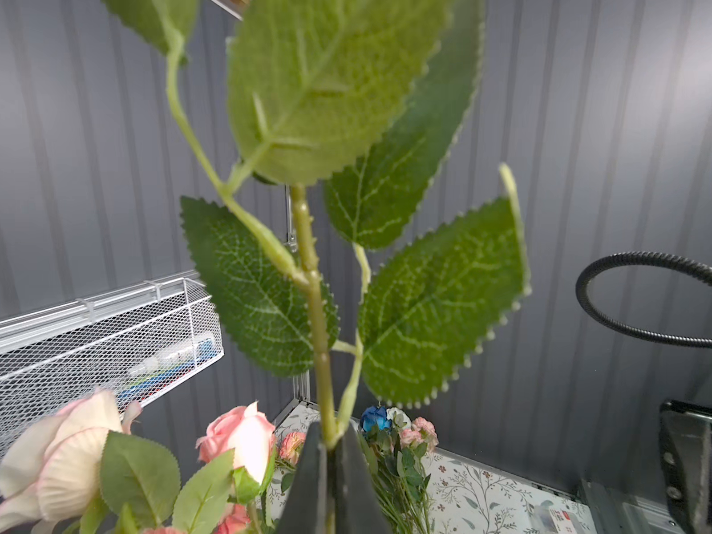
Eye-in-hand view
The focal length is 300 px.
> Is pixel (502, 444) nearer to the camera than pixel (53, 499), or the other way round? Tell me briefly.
Pixel (53, 499) and pixel (502, 444) differ in depth, and the closer of them is pixel (53, 499).
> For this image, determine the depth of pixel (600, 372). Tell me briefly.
Pixel (600, 372) appears at a camera distance of 65.6cm.
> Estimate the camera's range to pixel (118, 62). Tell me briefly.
Pixel (118, 62) lies at roughly 40.9cm from the camera.
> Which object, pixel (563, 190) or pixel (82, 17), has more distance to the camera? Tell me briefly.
Depth comparison of pixel (563, 190) and pixel (82, 17): the farther is pixel (563, 190).
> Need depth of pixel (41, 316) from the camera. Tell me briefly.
The range from the camera to pixel (41, 316) is 33.8cm.
